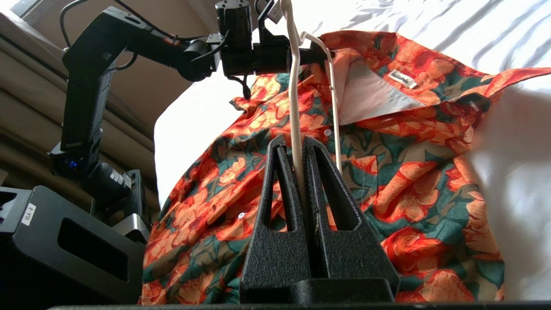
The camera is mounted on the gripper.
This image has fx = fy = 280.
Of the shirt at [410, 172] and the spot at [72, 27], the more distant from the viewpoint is the spot at [72, 27].
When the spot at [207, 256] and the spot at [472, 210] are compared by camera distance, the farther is the spot at [207, 256].
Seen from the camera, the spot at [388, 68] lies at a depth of 46.8 cm.
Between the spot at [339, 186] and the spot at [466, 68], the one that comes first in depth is the spot at [339, 186].
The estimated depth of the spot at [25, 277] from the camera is 34.6 cm.
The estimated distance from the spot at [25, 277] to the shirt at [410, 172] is 48.7 cm.
